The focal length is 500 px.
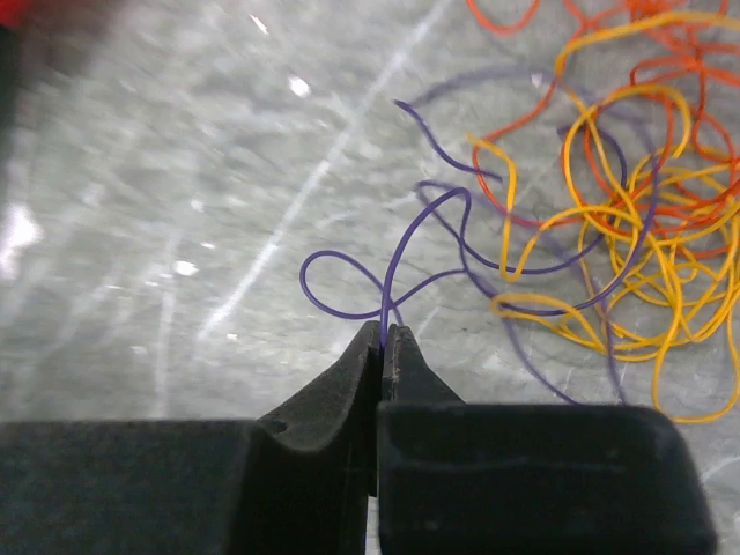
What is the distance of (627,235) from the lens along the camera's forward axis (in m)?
0.197

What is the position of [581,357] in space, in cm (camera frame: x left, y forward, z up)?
(-9.2, 21.2, -3.5)

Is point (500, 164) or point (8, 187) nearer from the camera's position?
point (500, 164)

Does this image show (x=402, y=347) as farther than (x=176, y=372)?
No

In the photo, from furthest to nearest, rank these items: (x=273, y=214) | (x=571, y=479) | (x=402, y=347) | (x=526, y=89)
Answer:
(x=273, y=214), (x=526, y=89), (x=402, y=347), (x=571, y=479)

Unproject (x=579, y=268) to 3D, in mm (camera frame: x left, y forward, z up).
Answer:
(-89, 206, 4)

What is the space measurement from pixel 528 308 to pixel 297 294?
0.334ft

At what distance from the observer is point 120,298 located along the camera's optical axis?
0.241m

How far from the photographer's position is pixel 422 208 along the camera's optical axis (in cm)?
21.3

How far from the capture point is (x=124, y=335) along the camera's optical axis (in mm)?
243

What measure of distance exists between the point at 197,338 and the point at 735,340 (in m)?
0.238

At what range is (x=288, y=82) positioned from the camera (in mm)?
213

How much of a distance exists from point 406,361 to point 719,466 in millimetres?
190

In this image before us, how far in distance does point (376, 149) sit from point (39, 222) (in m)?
0.159

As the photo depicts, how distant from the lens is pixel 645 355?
20.7 centimetres

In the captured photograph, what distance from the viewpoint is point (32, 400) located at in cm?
25.6

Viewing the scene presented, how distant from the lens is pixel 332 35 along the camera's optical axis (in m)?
0.207
